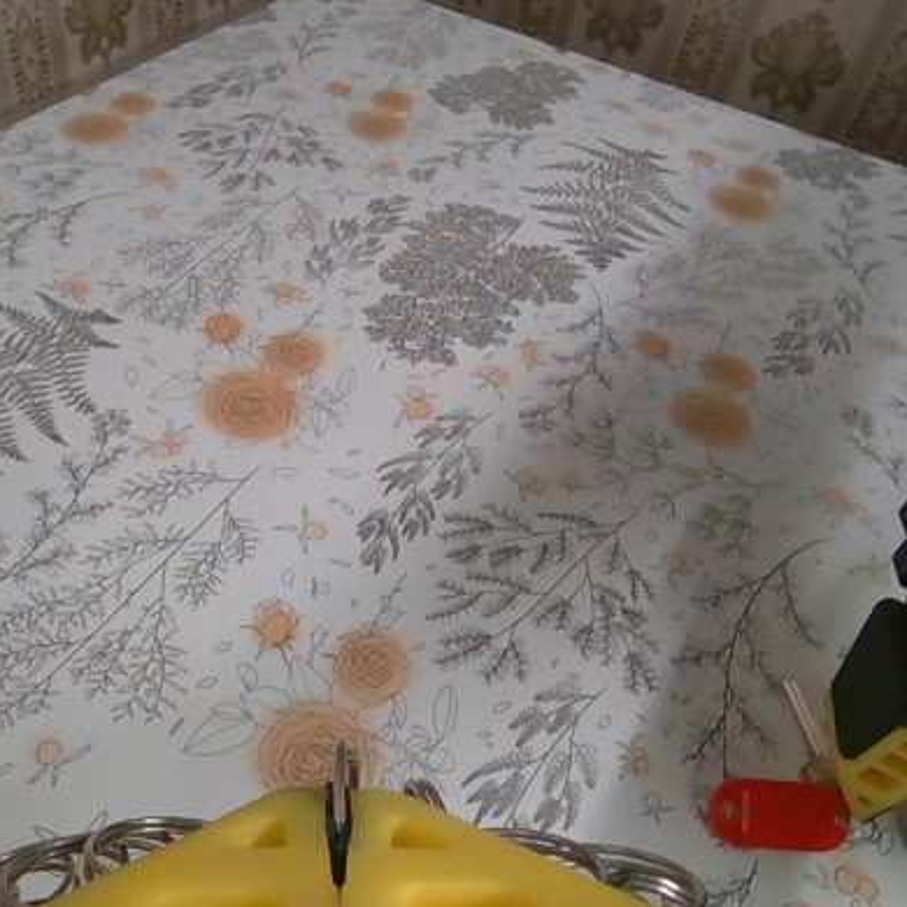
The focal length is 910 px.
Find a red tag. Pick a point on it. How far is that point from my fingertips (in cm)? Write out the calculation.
Where the fingertips would meet: at (339, 835), depth ≈ 9.4 cm
Red tag: at (761, 815), depth ≈ 29.1 cm
Ahead = object depth - fingertip depth = 29.1 - 9.4 = 19.7 cm
Right of the fingertips ≈ 14.1 cm
Down from the fingertips ≈ 6.7 cm
Distance = √(ahead² + right² + down²) = √(19.7² + 14.1² + 6.7²) = 25.1 cm
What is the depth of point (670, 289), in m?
0.502
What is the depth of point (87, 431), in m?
0.395
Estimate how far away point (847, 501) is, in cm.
40.4
